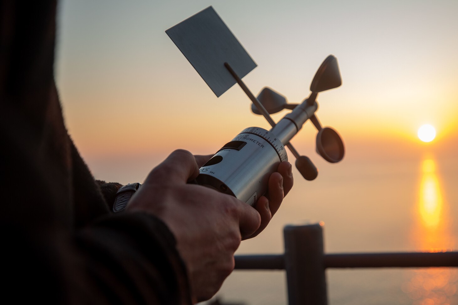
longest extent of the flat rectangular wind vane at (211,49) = 74 millimetres
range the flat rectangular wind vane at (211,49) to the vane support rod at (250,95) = 59 millimetres
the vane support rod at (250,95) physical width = 5 millimetres
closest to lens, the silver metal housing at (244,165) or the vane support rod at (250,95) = the silver metal housing
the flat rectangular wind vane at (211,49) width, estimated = 47 millimetres
